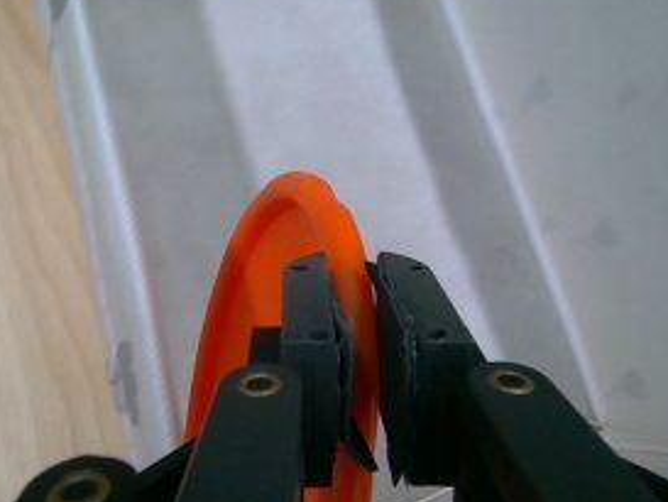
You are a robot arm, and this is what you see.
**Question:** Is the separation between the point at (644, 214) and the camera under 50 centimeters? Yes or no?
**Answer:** Yes

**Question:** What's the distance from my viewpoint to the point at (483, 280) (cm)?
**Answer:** 35.4 centimeters

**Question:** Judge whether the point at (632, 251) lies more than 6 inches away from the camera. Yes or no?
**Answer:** Yes

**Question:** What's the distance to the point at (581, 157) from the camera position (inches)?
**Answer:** 13.1 inches

